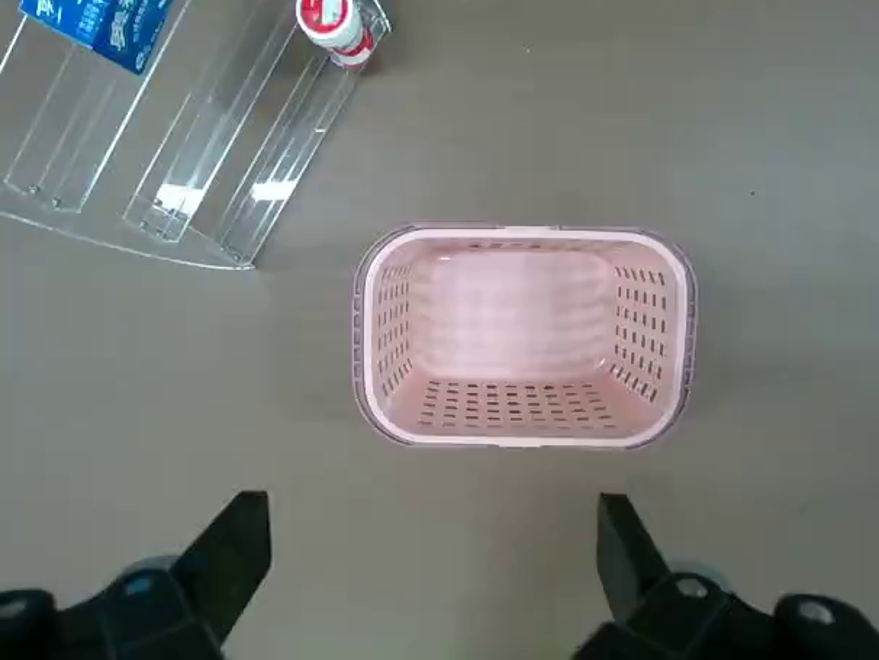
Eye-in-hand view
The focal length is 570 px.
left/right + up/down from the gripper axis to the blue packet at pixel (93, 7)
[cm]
Move 24.9 centimetres left and 23.2 centimetres up.
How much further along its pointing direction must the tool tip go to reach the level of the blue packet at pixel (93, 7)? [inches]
It's 9.8 inches.
